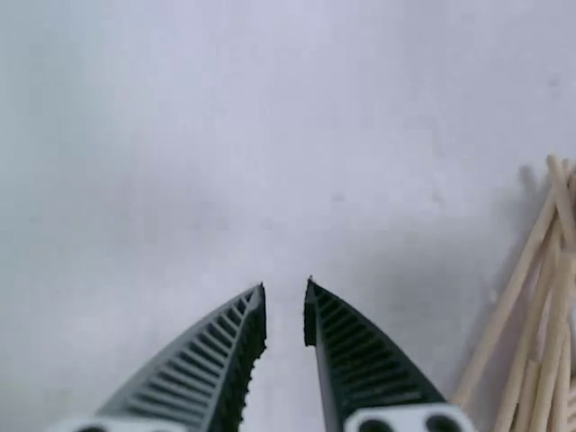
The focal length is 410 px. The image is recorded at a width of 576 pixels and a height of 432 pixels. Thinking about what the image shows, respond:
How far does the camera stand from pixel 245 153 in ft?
0.625

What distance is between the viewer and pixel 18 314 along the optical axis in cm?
18.7

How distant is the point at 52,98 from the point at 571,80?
24.6 centimetres

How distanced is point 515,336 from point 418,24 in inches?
5.92

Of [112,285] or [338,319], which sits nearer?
[338,319]

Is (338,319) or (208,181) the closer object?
(338,319)

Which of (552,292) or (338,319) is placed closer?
(338,319)

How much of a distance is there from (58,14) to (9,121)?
0.191 ft

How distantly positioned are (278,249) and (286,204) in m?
0.021

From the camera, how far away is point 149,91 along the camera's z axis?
0.639 ft

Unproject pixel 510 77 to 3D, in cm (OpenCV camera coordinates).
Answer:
(10.4, -6.5, 19.1)

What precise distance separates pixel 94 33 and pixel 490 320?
230 millimetres

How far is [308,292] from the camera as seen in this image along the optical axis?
12.6cm

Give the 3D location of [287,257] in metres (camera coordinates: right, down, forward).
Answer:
(-0.001, 0.018, 0.186)

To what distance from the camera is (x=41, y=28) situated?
0.656 ft

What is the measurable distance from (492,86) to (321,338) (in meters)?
0.154

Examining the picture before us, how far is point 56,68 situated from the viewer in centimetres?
19.8

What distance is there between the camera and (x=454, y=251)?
185mm

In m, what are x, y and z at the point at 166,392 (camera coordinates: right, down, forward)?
(-0.025, 0.036, 0.084)

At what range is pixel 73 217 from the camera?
0.623 feet

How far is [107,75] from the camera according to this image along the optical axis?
196mm
